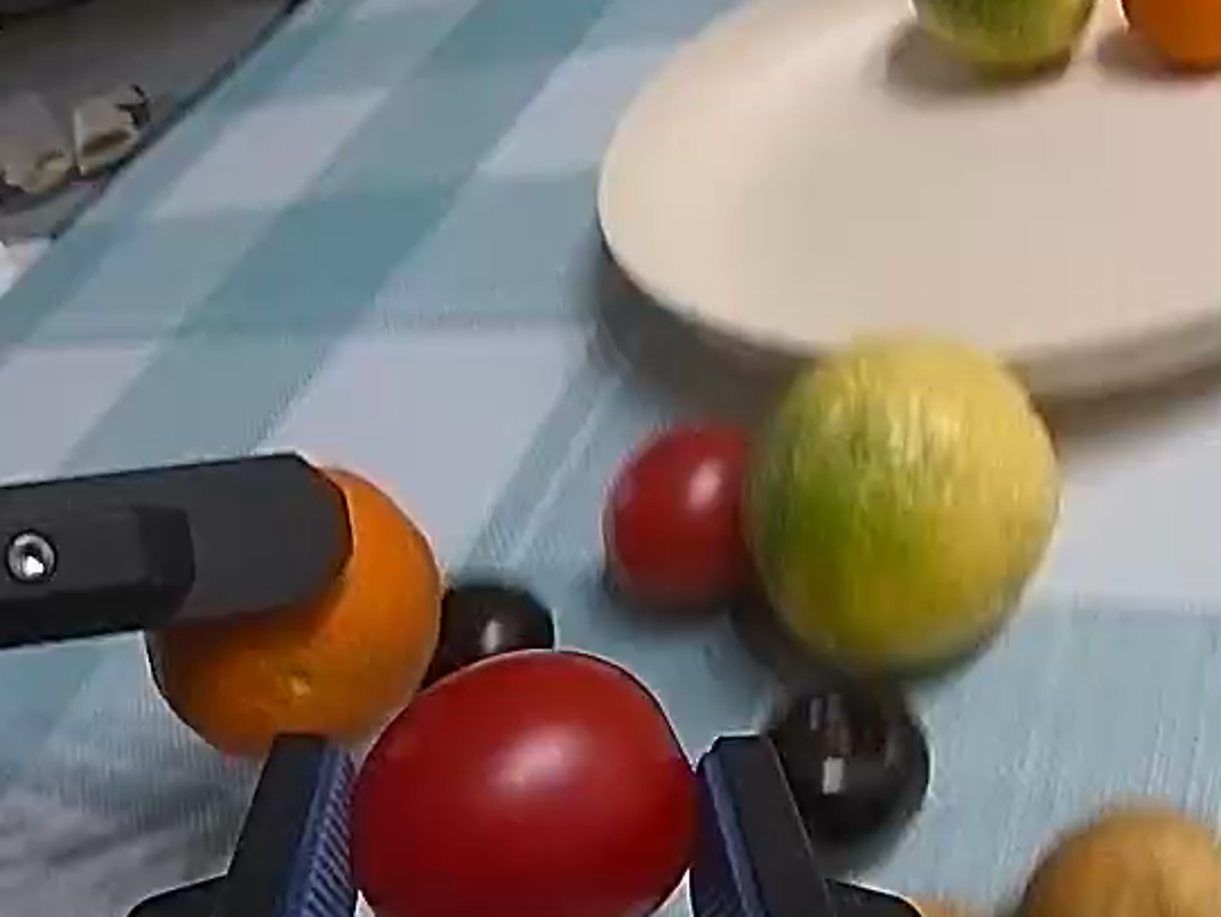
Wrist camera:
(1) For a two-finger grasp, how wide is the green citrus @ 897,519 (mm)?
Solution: 46 millimeters
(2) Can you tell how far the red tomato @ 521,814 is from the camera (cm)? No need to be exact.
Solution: 11 centimeters
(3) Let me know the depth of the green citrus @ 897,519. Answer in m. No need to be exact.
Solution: 0.20 meters
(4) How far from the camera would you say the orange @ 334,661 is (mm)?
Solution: 181 millimeters
